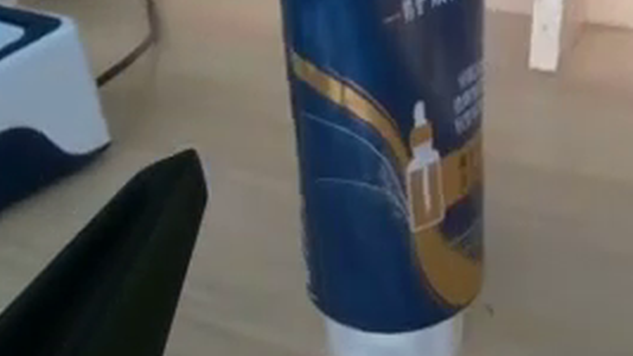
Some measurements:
### Compare the dark blue tube @ column 387, row 60 with the spot at pixel column 112, row 233: which one is closer to the camera?
The spot at pixel column 112, row 233

### I wonder if the spot at pixel column 574, row 86 is further away from the camera than the spot at pixel column 143, row 219. Return a boolean.
True

### i need the depth for the spot at pixel column 558, row 212
[centimetres] No need to be exact.
Around 33 cm

### Let me know the depth of the spot at pixel column 378, row 32. [centimetres] No need to be exact.
Around 18 cm

### How far does the spot at pixel column 5, row 129 lie from the point of view of this shot? [centimetres] No need to be exact.
Around 36 cm

### what is distance of the spot at pixel column 534, row 323 to the camera
[centimetres] No need to be exact.
Around 27 cm

### Straight-line distance, the spot at pixel column 5, row 129 to the dark blue tube @ column 387, row 60? [centimetres] No need to be exact.
Around 22 cm

